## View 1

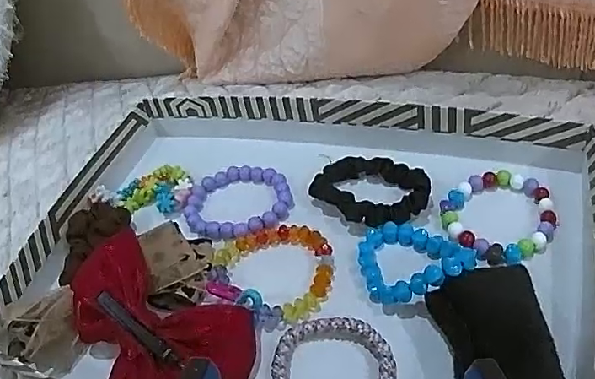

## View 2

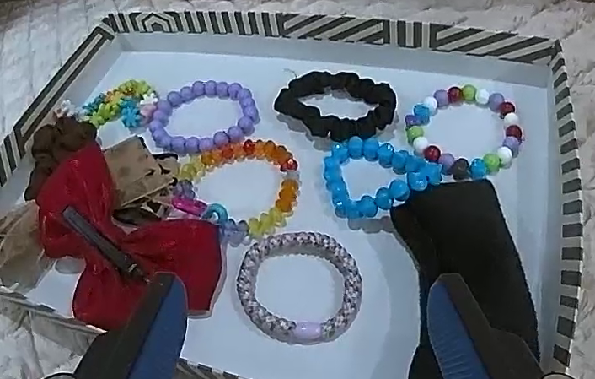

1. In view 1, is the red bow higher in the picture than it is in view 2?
No.
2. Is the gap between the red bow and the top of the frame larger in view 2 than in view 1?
No.
